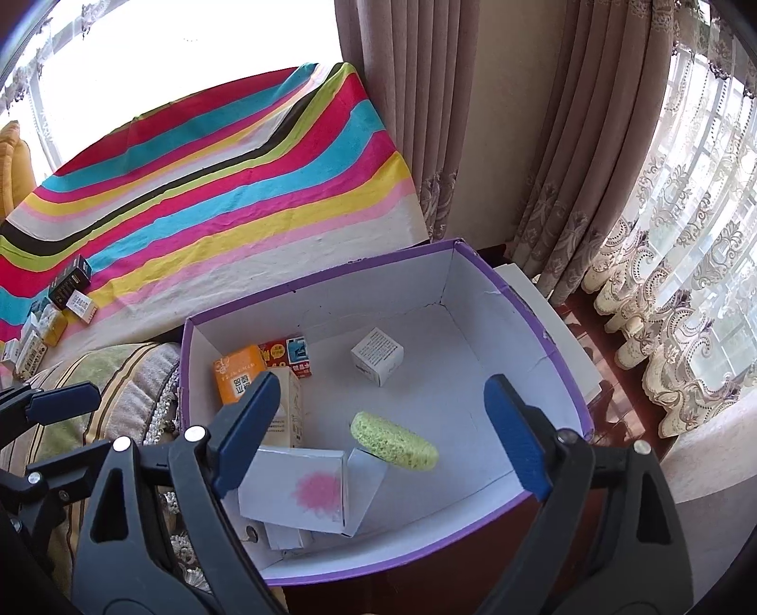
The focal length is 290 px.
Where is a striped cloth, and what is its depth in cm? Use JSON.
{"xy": [250, 184], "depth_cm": 39.3}
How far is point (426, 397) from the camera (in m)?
0.306
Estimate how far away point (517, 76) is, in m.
0.532
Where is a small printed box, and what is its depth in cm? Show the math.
Location: (377, 355)
Edge pixels: (359, 342), (394, 370)
Size in pixels = sqrt((394 - 359)^2 + (370 - 342)^2) = 45 px
True size ≈ 4.8 cm
Depth = focal length * true size / size in pixels = 290 * 4.8 / 45 = 30.9 cm
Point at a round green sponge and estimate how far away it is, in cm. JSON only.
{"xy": [387, 441], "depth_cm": 21.1}
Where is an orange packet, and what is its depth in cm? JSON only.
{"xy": [235, 370], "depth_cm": 24.0}
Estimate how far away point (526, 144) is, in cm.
72.3
